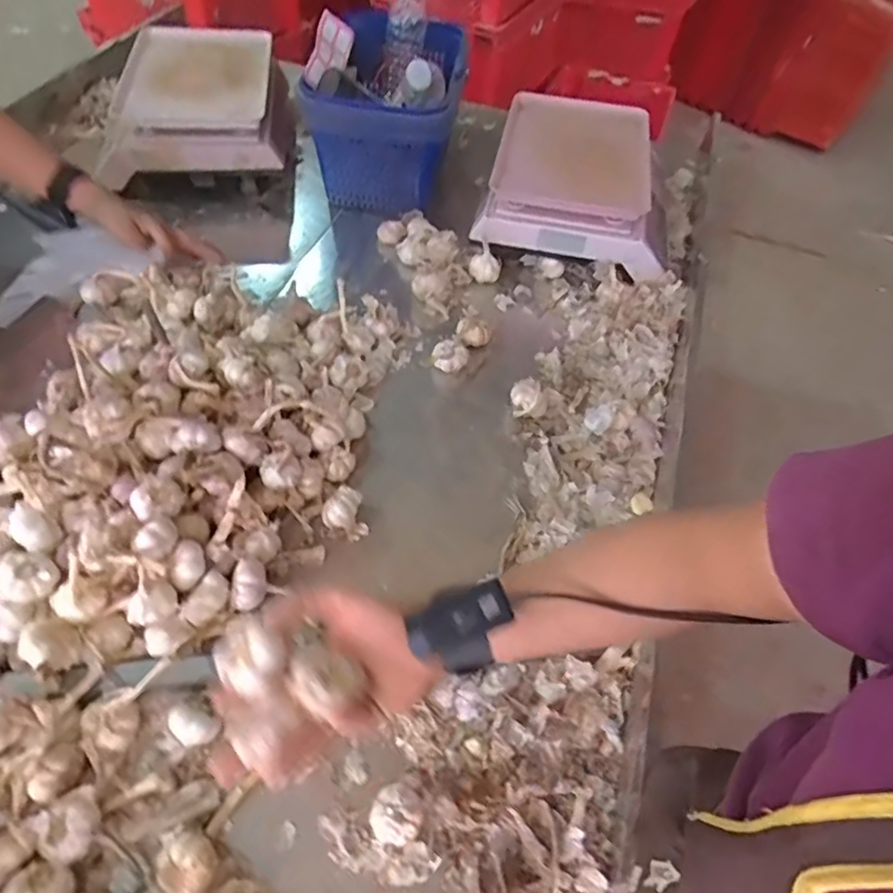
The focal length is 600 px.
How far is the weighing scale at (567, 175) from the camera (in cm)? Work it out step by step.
Endpoints: (475, 217), (666, 264)
Actual size ≈ 25.7 cm
Apparent size = √((666 − 475)² + (264 − 217)²) = 197 px
Depth = focal length × actual size ÷ apparent size = 600 × 25.7 ÷ 197 = 78.3 cm
